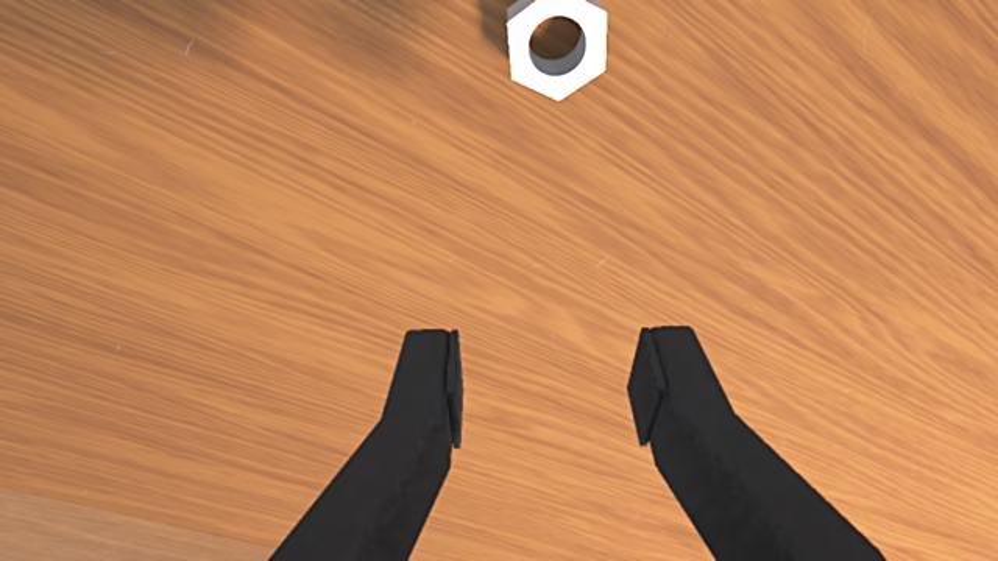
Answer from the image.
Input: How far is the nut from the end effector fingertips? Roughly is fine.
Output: 9 cm
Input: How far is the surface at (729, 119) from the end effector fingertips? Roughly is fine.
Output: 11 cm
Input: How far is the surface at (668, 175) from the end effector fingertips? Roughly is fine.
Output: 10 cm
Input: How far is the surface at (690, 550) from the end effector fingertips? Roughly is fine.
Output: 35 cm
